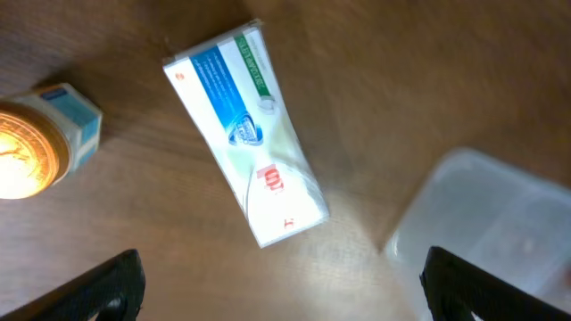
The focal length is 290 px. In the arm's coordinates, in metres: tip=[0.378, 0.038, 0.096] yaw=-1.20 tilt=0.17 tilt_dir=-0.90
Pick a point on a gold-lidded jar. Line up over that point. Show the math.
Gold-lidded jar: pixel (34, 147)
Going straight down, the gripper lands at: (263, 171)
Offset right in the picture ≈ -0.098 m
Offset up in the picture ≈ 0.025 m
Picture right, in the arm's axes = (cos(yaw), sin(yaw)) = (cos(-1.20), sin(-1.20)) = (0.362, -0.932)
Picture up, in the arm's axes = (-sin(yaw), cos(yaw)) = (0.932, 0.362)
Move = offset right × picture right + offset up × picture up = -0.098 × (0.362, -0.932) + 0.025 × (0.932, 0.362) = (-0.012, 0.100) m
New position = tip + move = (0.378, 0.038) + (-0.012, 0.100) = (0.366, 0.138) m
Length of the move = √((-0.012)² + 0.100²) = 0.101 m
Lined up to begin with (within 0.02 m)? 0.101 ≥ 0.02, so no
